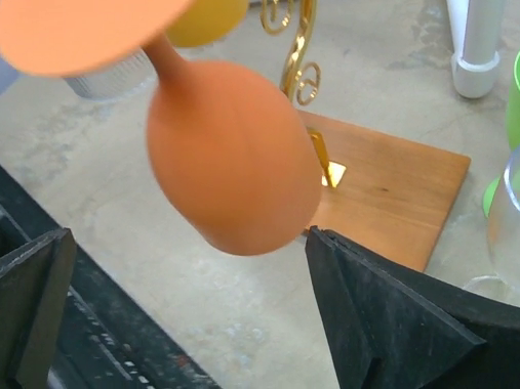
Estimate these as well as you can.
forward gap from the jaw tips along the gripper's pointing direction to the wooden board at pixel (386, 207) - 146 millimeters
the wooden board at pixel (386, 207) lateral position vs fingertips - right by 167 millimeters
